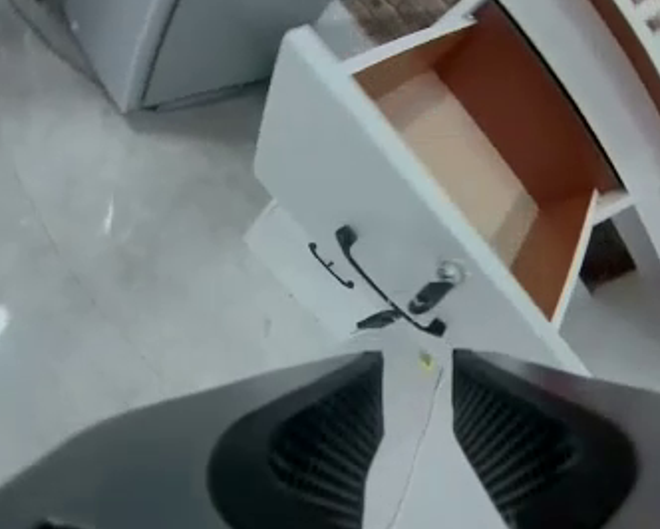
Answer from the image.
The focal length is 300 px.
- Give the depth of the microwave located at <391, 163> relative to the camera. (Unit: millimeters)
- no microwave visible
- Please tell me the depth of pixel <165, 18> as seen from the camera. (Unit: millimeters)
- 408 mm
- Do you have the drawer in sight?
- yes
